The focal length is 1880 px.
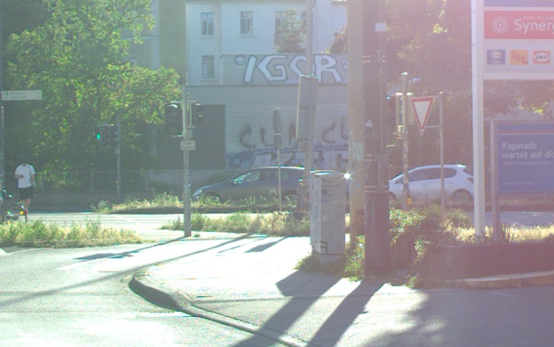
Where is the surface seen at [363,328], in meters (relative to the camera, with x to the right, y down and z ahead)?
(0.86, 1.53, 18.65)

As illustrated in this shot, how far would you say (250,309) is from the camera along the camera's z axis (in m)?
21.6

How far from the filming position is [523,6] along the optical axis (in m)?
29.4

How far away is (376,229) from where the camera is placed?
97.2ft

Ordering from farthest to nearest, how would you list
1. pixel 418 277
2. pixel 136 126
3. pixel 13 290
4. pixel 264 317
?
pixel 136 126 → pixel 13 290 → pixel 418 277 → pixel 264 317

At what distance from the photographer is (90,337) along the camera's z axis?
18655mm

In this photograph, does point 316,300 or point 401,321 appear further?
point 316,300

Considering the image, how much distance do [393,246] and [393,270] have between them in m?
0.31

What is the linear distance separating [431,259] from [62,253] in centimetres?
1343

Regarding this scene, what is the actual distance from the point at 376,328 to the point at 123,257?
53.2 feet

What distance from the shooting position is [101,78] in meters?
76.1

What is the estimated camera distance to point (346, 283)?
24.2m

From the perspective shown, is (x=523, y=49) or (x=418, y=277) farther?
(x=523, y=49)

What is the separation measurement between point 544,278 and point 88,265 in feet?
41.5

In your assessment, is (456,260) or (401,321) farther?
(456,260)

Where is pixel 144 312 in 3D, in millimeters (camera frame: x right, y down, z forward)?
(-1577, 1643, 22380)

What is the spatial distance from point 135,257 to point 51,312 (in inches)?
487

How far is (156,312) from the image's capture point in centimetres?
2241

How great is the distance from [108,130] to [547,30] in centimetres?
4721

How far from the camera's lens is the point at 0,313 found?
71.5 feet

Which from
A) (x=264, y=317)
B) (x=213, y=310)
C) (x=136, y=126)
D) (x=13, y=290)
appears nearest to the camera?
(x=264, y=317)

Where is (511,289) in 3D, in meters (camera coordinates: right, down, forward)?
(2.63, 1.30, 20.98)

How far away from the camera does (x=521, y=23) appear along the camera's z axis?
2939cm
